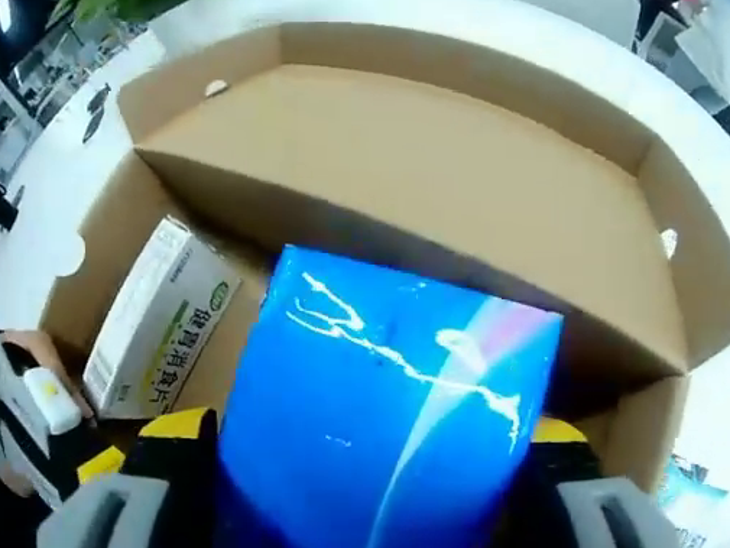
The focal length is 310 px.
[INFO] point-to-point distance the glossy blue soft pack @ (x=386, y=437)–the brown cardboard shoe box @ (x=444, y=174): 0.095 meters.
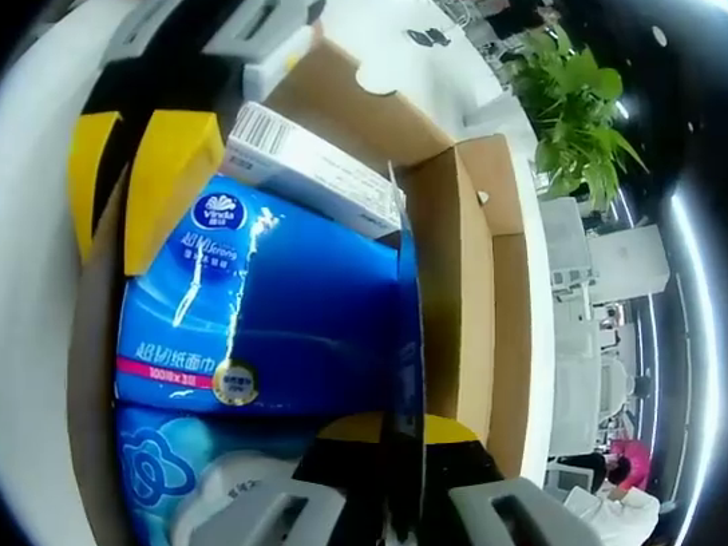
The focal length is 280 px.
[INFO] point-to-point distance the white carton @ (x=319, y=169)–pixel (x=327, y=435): 0.116 meters.
